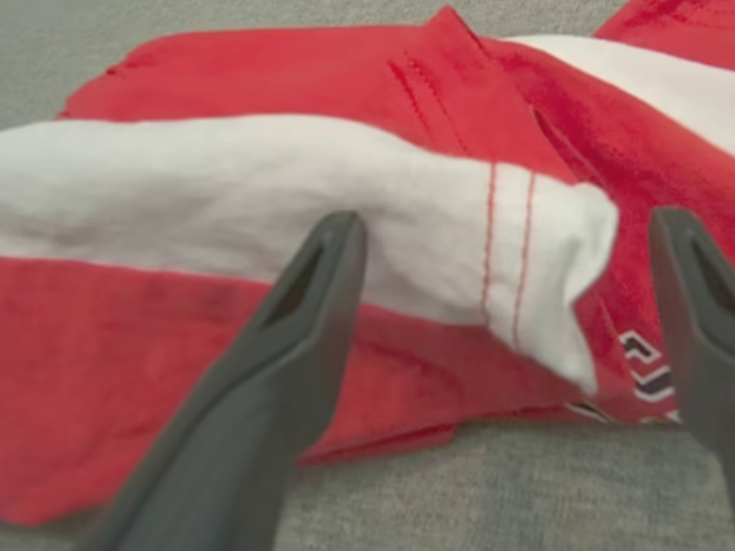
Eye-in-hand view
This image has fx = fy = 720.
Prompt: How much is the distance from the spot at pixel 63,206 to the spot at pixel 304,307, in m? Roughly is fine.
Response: 0.07 m.

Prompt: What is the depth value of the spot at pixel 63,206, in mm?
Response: 140 mm.

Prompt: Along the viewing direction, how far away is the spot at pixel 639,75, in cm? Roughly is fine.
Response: 14 cm.

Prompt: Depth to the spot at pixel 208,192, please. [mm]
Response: 124 mm.

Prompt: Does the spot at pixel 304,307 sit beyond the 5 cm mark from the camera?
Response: Yes.

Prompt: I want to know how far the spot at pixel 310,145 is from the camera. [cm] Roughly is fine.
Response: 11 cm.

